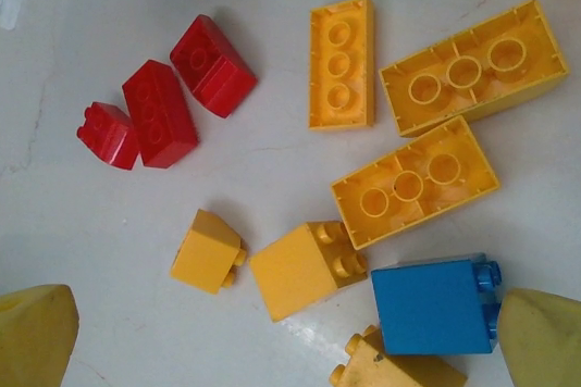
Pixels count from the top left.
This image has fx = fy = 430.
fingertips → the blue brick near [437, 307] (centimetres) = 8.4
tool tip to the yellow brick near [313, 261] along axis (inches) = 3.0
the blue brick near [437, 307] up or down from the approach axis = down
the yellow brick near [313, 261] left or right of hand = right
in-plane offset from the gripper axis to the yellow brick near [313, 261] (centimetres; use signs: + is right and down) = (1.2, 5.1)
